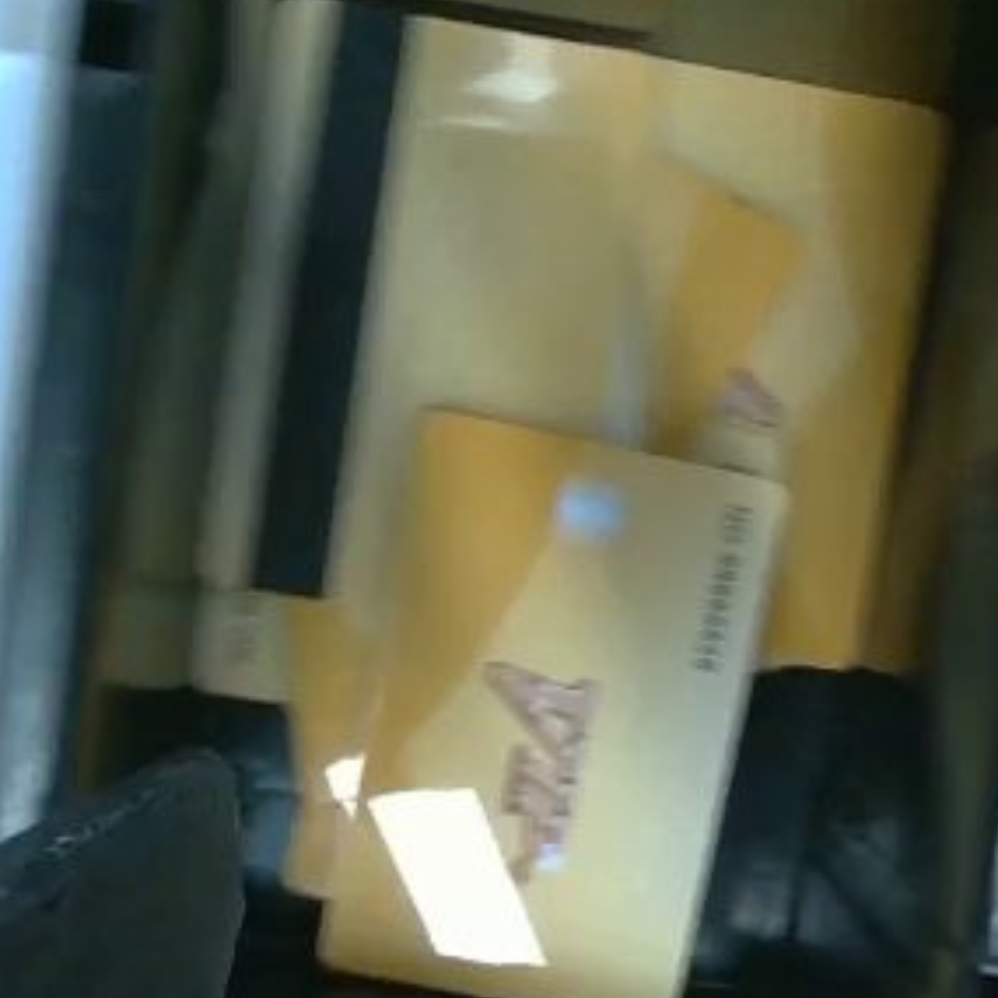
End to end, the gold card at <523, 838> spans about 8.2cm.
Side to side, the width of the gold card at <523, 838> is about 5.3cm.
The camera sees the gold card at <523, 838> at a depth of 22.2cm.
